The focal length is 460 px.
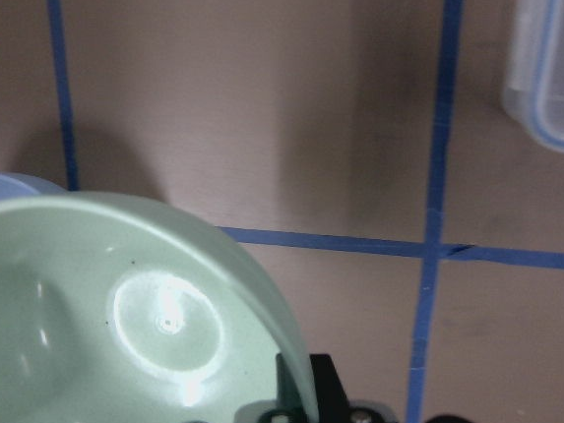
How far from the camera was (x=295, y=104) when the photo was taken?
0.275 metres

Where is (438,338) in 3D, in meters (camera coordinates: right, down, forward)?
(0.100, 0.082, 0.294)

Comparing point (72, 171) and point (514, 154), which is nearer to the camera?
point (514, 154)

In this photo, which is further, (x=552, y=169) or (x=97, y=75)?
(x=97, y=75)

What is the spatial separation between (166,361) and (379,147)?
0.167 m

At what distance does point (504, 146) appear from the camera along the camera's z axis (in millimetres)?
258

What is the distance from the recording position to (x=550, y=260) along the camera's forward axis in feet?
0.880

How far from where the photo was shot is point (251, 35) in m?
0.270

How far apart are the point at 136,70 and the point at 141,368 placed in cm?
18.7

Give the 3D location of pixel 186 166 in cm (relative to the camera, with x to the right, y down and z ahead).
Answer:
(-6.2, -2.9, 29.9)

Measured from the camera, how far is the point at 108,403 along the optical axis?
182 millimetres

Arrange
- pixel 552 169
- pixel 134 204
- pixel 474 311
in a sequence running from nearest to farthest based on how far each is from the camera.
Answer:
pixel 134 204
pixel 552 169
pixel 474 311

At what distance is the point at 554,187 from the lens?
0.846 feet

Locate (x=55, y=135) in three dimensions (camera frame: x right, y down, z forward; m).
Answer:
(-0.156, -0.052, 0.312)

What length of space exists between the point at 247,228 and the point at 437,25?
16.3 cm

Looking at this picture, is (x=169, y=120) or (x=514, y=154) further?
(x=169, y=120)

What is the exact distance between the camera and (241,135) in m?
0.286

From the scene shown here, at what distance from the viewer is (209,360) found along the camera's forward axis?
7.43 inches

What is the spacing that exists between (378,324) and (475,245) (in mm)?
79

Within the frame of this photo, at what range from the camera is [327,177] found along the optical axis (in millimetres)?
282

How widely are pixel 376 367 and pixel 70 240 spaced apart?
0.738ft

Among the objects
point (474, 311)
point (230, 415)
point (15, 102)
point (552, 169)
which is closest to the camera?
point (230, 415)

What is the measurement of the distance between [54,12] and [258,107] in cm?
14.6
